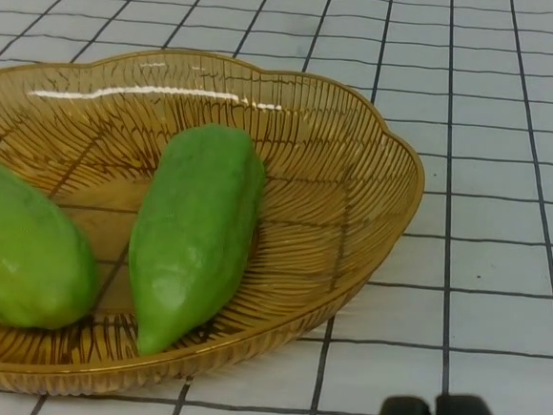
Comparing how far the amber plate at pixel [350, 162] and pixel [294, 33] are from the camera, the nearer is the amber plate at pixel [350, 162].
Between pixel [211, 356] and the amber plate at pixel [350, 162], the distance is 6 in.
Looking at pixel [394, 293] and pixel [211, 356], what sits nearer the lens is pixel [211, 356].
